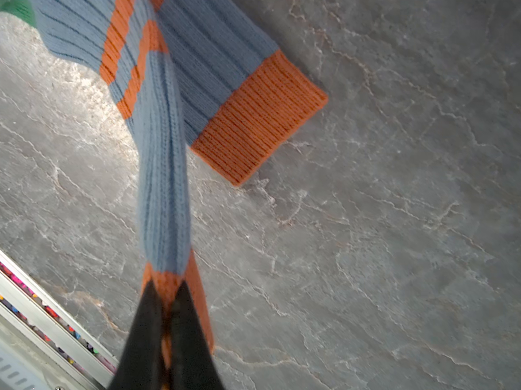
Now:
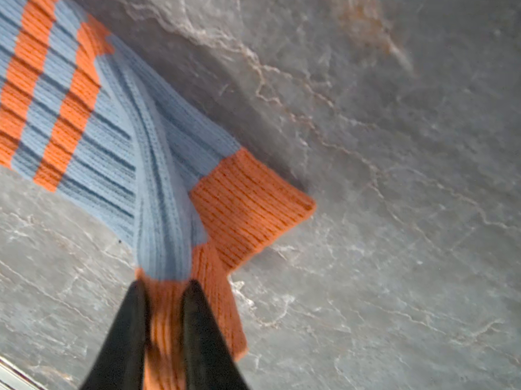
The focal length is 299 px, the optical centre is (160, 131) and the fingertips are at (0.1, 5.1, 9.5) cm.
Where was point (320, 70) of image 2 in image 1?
out of view
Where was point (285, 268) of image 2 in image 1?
[301, 163]
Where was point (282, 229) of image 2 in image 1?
[303, 118]
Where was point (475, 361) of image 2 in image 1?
[441, 245]
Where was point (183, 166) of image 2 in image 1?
[235, 66]
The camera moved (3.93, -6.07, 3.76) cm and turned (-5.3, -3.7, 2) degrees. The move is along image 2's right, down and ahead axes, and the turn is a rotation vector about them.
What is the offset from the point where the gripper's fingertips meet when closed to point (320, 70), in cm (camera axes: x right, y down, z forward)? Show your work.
In image 1: out of view, so can't triangulate
Depth by eye: about 9.7 cm
Right of the camera = (x - centre x) * depth / focal length = (320 - 160) * 9.7 / 299 = 5.2 cm
Down from the camera = (y - centre y) * depth / focal length = (70 - 131) * 9.7 / 299 = -2.0 cm
Offset = (right, down, depth) - fingertips = (5.2, -2.0, 9.7) - (0.1, 5.1, 9.5) = (5.1, -7.1, 0.2) cm
Is that point where the fingertips would close? no
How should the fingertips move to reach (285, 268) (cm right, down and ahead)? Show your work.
In image 1: (301, 163)
Lens distortion: small
With the camera's turn undone = (301, 163) rotated by (5.3, 3.7, -2) degrees = (325, 130)
Parallax in y = 130 - 268 = -138 px
Pixels from centre = 130 - 131 = -1 px
Depth = (focal length * move down - pixels from centre * move ahead) / parallax = (299 * (-6.07) - (-1) * 3.76) / (-138) = (-1814.93 - (-3.76)) / (-138) = -1811.17 / (-138) = 13.1 cm
Right of the camera: about 5.5 cm
Down from the camera: about 5.6 cm
Offset = (right, down, depth) - fingertips = (5.5, 5.6, 13.1) - (0.1, 5.1, 9.5) = (5.4, 0.5, 3.6) cm
Is that point where the fingertips would close? no
